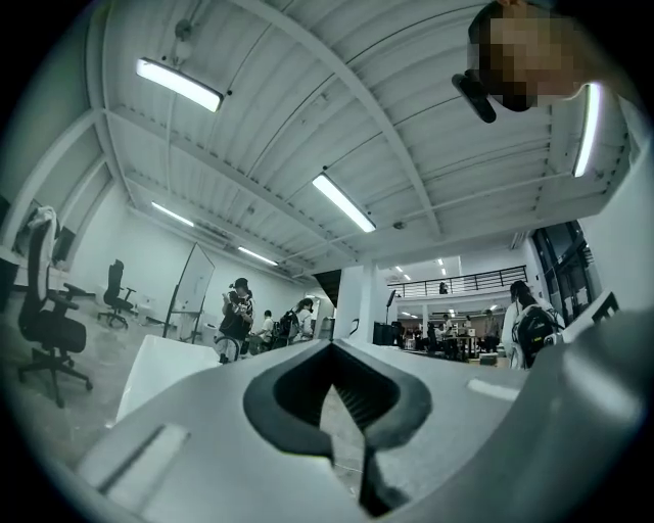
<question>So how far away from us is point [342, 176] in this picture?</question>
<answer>1.84 meters.</answer>
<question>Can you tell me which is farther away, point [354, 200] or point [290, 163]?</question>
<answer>Point [354, 200].</answer>
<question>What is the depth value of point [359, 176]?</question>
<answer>1.80 meters.</answer>
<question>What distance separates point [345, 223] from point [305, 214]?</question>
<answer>0.76 meters.</answer>
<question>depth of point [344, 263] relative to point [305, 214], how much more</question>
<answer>1.20 meters.</answer>
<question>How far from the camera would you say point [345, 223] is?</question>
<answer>2.77 meters.</answer>
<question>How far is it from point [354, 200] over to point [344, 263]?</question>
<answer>1.92 meters.</answer>
